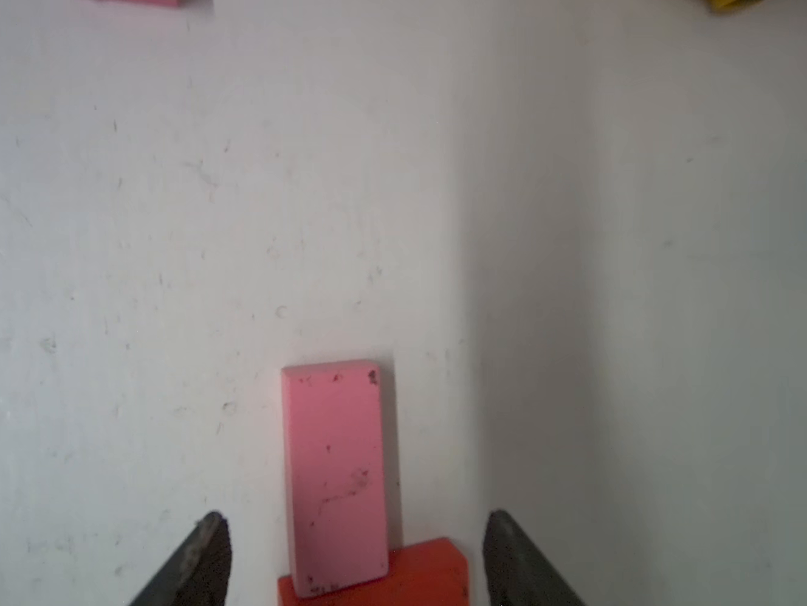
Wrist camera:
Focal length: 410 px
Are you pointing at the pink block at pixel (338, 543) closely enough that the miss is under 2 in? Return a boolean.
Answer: true
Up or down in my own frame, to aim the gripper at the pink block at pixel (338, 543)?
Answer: down
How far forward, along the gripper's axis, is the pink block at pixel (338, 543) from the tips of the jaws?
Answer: 0.6 in
